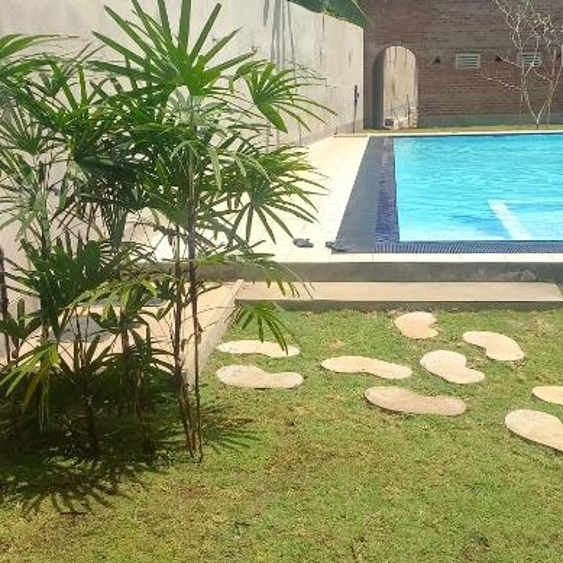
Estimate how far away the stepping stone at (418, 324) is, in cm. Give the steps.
Edges: (393, 324), (436, 324)
Actual span ≈ 30.0 cm
Apparent span = 436 - 393 = 43 px
Focal length ≈ 810 px
Distance from the camera = focal length × actual span / apparent span = 810 × 30.0 / 43 = 565.1 cm
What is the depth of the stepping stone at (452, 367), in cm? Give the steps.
Edges: (425, 353), (481, 381)
Actual span ≈ 37.9 cm
Apparent span = √((481 - 425)² + (381 - 353)²) = 63 px
Distance from the camera = focal length × actual span / apparent span = 810 × 37.9 / 63 = 487.3 cm
